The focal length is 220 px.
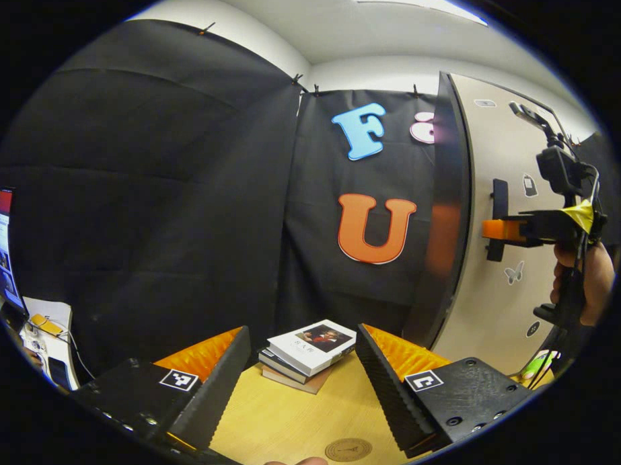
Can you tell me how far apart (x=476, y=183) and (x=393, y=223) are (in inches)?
19.96

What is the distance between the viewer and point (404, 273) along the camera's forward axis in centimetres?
73.3

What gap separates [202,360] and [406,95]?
1.202 metres

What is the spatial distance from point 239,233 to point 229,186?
0.187 meters

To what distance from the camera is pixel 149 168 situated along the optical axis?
1.423 ft

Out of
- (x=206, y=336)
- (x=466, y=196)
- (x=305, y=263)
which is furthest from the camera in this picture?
(x=305, y=263)

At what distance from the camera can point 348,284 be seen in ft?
2.655

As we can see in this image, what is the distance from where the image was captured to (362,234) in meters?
0.809

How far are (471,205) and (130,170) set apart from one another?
0.750m

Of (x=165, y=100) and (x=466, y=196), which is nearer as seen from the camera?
(x=466, y=196)

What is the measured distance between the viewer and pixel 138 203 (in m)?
0.430

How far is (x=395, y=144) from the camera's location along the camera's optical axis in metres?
0.790

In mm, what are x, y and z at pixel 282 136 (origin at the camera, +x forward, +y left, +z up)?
(817, 115, 461)

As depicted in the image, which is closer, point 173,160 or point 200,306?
point 173,160

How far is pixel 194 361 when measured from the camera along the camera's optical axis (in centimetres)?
8.2

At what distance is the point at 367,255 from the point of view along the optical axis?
79.2 cm

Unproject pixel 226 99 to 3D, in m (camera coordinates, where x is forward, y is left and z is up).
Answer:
(0.565, 0.287, 0.520)

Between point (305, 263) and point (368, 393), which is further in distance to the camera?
point (305, 263)

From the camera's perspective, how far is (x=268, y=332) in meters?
0.883

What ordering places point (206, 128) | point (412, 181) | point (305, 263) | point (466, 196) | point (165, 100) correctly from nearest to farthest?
point (466, 196) < point (165, 100) < point (206, 128) < point (412, 181) < point (305, 263)

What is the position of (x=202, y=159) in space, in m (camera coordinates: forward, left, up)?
(0.561, 0.328, 0.254)

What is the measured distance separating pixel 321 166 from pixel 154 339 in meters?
0.983

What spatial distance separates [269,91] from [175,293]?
0.932 metres
